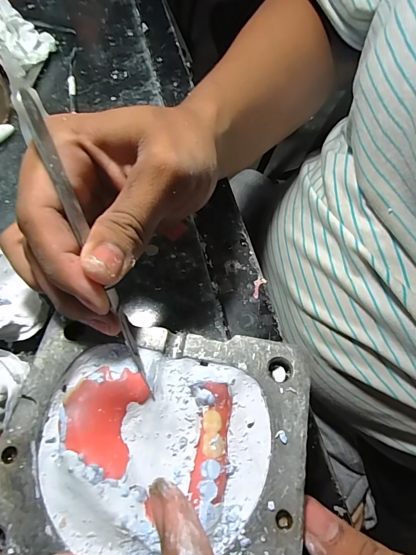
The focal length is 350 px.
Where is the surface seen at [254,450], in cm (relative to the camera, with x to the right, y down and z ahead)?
(2.0, 7.5, 14.7)

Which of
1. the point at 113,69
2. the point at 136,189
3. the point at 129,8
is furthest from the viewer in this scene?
the point at 129,8

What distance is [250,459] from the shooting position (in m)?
0.146

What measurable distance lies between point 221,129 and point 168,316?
0.117 meters

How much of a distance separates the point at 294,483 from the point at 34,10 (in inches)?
20.82

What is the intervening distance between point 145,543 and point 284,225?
0.265m

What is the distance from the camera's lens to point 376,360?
27.0 cm

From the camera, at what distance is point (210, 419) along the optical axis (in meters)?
0.150

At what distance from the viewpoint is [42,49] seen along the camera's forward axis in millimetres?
344

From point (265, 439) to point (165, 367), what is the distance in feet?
0.181

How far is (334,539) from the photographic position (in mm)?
132

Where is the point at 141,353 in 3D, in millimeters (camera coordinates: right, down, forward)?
(-32, 36, 163)

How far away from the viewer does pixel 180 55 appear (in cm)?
37.4

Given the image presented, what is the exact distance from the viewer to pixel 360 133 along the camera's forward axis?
25.7cm

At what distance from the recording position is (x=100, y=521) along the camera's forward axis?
128 millimetres

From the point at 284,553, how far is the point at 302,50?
33.0cm

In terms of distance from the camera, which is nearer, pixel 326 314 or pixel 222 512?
pixel 222 512

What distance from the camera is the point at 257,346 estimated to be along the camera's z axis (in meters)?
0.167

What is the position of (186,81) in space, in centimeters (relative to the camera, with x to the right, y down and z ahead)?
(-2.2, -19.1, 35.1)

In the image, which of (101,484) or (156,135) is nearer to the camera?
(101,484)

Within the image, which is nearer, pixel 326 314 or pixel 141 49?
pixel 326 314

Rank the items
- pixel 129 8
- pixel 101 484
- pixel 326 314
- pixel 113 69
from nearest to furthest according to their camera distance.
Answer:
pixel 101 484 < pixel 326 314 < pixel 113 69 < pixel 129 8

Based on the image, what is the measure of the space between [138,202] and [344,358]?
0.209m
